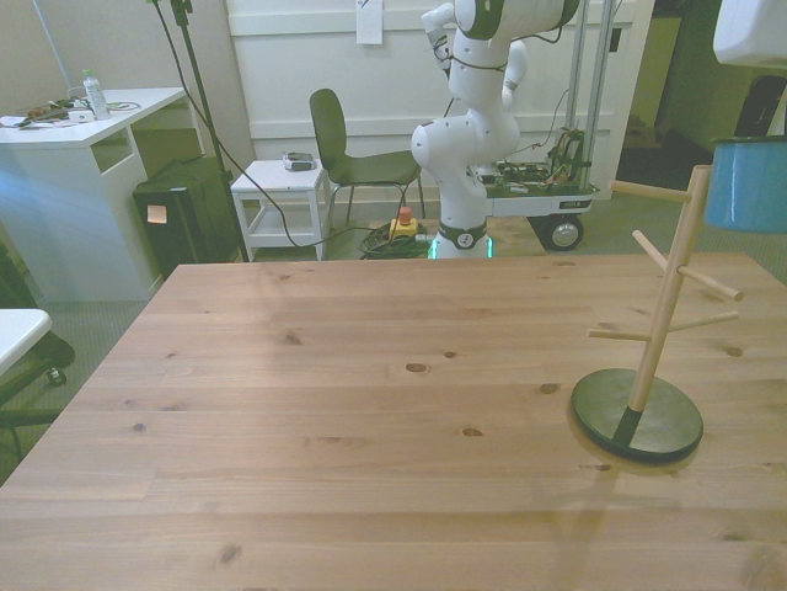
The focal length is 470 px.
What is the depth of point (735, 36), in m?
0.380
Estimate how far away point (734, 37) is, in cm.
38.1
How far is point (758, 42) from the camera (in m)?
0.372
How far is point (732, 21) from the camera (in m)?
0.385
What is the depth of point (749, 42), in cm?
37.3
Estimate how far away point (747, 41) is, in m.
0.373
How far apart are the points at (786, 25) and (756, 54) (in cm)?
2.6
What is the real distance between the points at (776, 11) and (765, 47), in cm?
2.6
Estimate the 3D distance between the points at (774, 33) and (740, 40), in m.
0.024
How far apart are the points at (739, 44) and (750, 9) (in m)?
0.025
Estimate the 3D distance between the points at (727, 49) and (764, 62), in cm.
4.6
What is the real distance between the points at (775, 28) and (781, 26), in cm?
0.5
